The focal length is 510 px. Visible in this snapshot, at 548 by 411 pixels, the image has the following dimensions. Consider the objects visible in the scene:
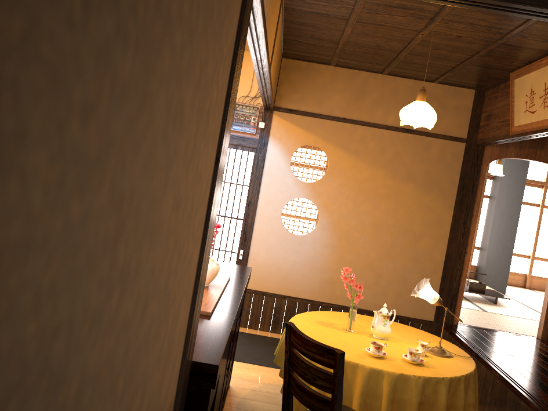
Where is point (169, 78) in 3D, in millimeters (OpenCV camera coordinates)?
(-189, -230, 925)

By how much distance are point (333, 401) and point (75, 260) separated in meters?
2.10

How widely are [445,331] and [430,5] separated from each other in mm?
3579

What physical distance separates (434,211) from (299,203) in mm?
10845

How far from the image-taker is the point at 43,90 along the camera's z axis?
18.5 inches

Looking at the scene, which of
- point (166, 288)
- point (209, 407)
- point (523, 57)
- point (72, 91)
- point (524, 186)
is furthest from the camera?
point (524, 186)

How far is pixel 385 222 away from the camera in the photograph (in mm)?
5709

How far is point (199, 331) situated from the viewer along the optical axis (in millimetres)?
2321

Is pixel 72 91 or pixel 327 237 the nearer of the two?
pixel 72 91

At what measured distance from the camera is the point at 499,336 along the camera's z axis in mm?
5583

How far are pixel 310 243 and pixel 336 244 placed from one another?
0.28 metres

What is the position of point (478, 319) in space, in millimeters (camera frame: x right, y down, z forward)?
(2471, 1378, 6270)

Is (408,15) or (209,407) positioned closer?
(209,407)

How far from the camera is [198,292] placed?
179cm

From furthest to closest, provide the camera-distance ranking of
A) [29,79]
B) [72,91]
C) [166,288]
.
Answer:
1. [166,288]
2. [72,91]
3. [29,79]

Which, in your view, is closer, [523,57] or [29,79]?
[29,79]

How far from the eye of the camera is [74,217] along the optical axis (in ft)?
1.97

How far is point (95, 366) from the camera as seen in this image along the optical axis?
2.59ft

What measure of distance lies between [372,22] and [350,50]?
0.89 meters

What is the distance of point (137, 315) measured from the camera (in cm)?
100

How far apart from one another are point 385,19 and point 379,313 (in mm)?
2204

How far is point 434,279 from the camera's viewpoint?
573 centimetres

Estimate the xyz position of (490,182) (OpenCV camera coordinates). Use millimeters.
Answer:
(5909, -634, 14053)
